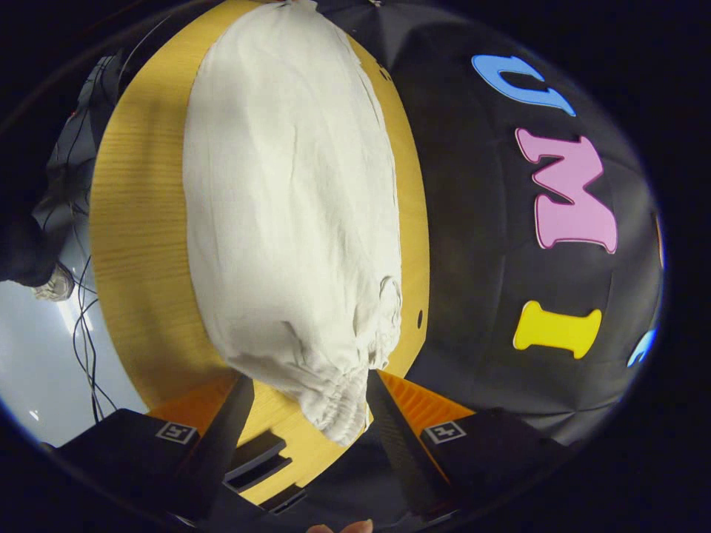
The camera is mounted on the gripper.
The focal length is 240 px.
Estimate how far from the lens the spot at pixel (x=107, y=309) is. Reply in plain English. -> Looks like 2.3 inches.
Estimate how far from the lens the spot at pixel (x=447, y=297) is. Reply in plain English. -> Looks like 26.5 inches.
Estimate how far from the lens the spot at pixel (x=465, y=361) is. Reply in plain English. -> Looks like 25.9 inches.
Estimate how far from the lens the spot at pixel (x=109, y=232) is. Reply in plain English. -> Looks like 2.4 inches.
